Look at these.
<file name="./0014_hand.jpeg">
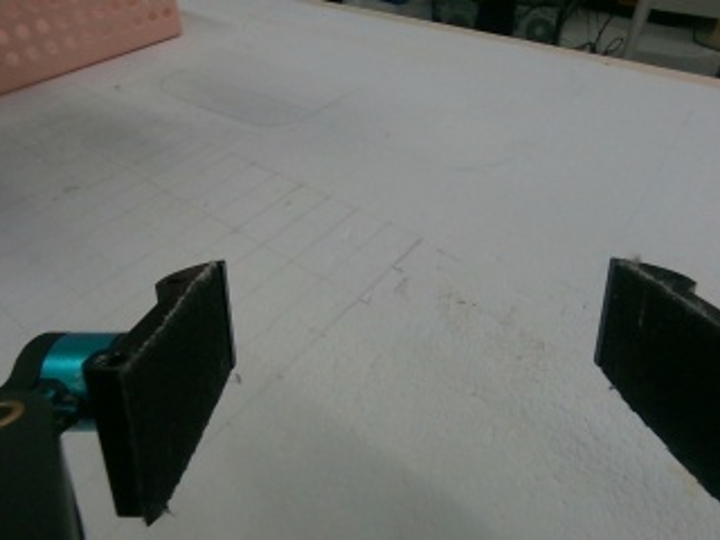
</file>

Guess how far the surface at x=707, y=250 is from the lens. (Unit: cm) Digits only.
21.9
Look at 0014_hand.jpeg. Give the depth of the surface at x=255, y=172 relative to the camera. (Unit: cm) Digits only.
28.1
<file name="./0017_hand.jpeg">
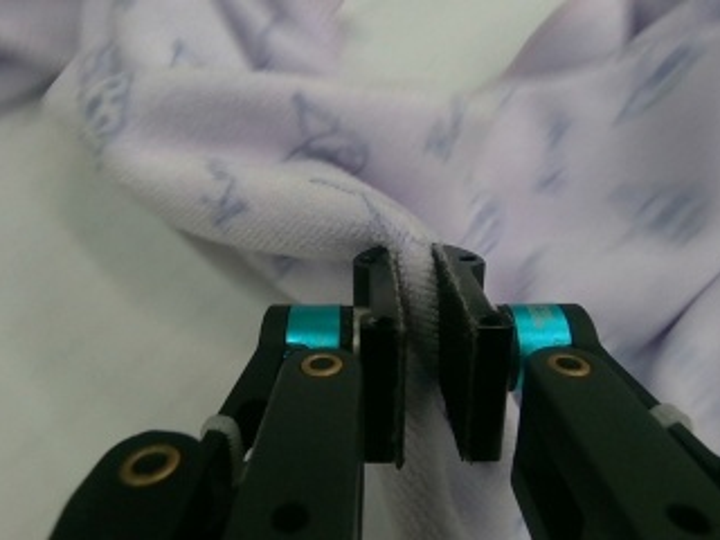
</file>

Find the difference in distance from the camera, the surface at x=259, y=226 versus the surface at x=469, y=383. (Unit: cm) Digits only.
4.6
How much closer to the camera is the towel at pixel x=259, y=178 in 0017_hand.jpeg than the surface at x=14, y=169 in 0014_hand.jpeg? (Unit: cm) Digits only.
16.7
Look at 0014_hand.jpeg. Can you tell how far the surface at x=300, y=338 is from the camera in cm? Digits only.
19.1
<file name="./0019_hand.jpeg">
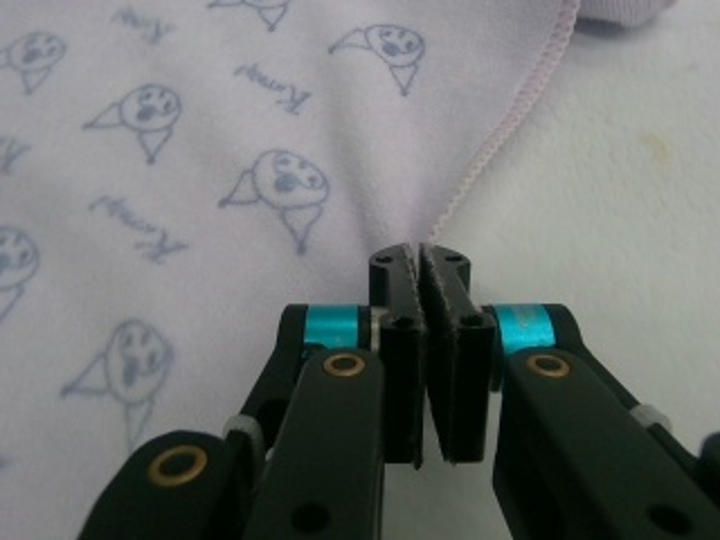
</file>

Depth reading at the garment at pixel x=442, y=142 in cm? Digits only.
13.6
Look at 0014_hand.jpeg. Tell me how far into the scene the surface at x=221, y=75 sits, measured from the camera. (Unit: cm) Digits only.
38.8
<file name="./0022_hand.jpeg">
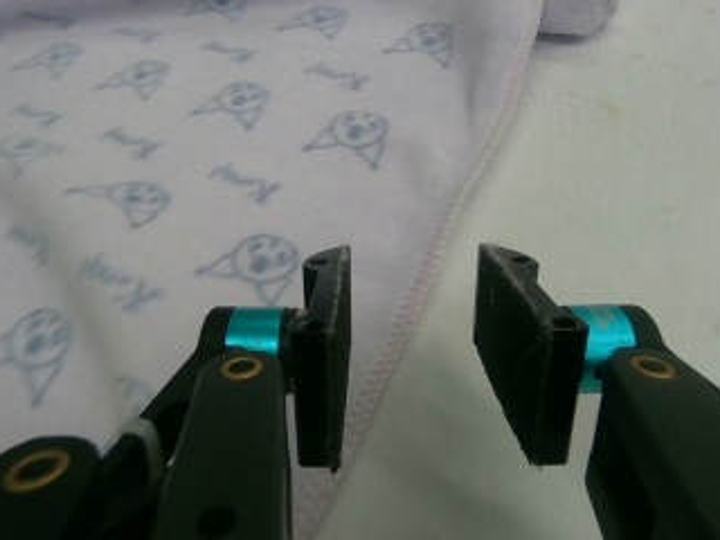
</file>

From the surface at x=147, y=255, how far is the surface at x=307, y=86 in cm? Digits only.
9.2
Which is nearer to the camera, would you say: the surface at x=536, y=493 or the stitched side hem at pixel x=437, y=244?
surface at x=536, y=493
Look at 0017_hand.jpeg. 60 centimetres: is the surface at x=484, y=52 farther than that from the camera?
no
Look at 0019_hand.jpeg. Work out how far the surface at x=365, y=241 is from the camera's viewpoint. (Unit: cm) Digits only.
12.1
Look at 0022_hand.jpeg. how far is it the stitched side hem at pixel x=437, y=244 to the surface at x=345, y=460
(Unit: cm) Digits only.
6.7
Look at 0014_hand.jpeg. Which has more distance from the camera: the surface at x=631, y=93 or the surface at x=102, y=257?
surface at x=631, y=93
